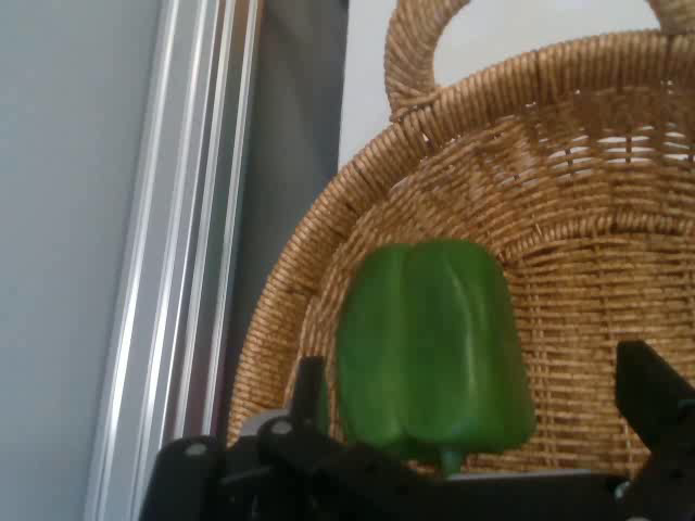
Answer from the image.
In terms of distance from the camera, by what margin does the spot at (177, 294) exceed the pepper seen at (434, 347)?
~20.8 cm.
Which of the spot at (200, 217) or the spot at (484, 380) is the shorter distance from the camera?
The spot at (484, 380).
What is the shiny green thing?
A green bell pepper
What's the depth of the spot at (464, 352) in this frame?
~22.2 cm.
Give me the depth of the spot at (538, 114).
~24.6 cm.
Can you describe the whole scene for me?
A green bell pepper lies in a round, woven brown basket with a looped handle, resting on a white surface. Black gripper parts reach in from the bottom and right of the view. On the left, a ridged silvery metal strip runs beside a plain grey surface.
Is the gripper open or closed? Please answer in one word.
Open
